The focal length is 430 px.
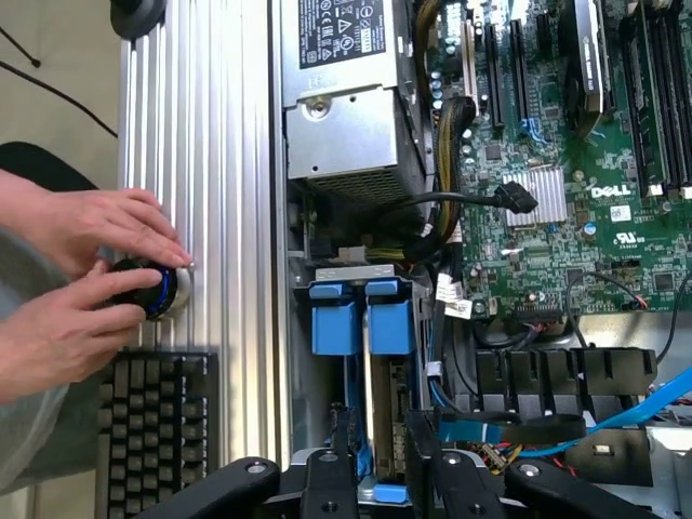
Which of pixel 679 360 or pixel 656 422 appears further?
pixel 679 360

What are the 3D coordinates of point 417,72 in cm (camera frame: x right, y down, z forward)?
(6.2, -16.3, 36.0)

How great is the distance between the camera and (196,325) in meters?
0.441

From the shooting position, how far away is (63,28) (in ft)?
5.794

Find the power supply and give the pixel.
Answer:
(341,119)

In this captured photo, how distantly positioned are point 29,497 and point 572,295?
1.971 m

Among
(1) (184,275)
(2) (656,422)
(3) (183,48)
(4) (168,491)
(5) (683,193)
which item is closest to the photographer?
(2) (656,422)

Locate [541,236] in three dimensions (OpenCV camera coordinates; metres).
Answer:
(0.156, -0.022, 0.336)

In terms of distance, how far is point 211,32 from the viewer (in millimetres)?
476

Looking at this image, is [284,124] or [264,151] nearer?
[284,124]

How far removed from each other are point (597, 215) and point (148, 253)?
39.2 centimetres

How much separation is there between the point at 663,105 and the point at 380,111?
0.765ft

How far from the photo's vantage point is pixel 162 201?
1.541 ft

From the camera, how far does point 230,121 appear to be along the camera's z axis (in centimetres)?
45.7

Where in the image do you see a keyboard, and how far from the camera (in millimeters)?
(157, 434), 397 millimeters

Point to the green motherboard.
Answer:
(563, 161)

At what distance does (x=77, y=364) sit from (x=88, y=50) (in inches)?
72.43

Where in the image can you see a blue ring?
[150,291]

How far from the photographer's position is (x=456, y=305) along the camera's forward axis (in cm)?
29.3

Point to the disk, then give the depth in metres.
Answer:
(380, 434), 0.226 metres

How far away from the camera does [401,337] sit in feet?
0.733

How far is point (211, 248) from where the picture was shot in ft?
1.467
